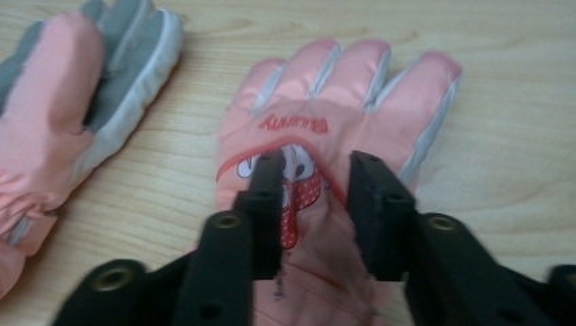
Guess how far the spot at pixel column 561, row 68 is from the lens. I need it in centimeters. 17.9 cm
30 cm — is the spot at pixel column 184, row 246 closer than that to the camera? yes
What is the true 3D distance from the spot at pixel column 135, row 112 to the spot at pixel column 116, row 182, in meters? 0.044 m
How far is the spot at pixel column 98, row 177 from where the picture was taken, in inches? 7.0 in
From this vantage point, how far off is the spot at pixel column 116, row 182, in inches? 6.9 in
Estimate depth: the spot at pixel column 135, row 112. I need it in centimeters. 17.5 cm
